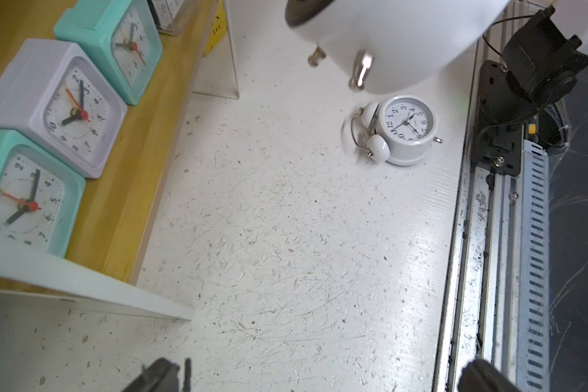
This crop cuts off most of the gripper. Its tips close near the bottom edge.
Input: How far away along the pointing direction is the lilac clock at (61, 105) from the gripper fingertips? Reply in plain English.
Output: Moving straight along its axis, the tool tip reaches the level of the lilac clock at (61, 105) after 12.6 centimeters.
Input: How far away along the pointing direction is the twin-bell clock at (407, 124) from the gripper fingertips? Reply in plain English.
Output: Moving straight along its axis, the tool tip reaches the level of the twin-bell clock at (407, 124) after 36.0 centimeters.
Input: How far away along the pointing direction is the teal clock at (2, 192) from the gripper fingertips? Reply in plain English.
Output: Moving straight along its axis, the tool tip reaches the level of the teal clock at (2, 192) after 8.4 centimeters.
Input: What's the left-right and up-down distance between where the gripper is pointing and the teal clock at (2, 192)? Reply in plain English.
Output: The lateral and vertical move bringing the gripper in line with the teal clock at (2, 192) is 16.4 centimeters left and 1.6 centimeters up.
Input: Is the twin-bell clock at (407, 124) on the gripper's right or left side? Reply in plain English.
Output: In the photo, the twin-bell clock at (407, 124) is found to the right of the gripper.
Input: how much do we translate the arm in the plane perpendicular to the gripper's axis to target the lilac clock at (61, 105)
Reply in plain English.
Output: Along its own axes, the gripper should go toward the lilac clock at (61, 105) by 15.2 centimeters left and 4.9 centimeters up.
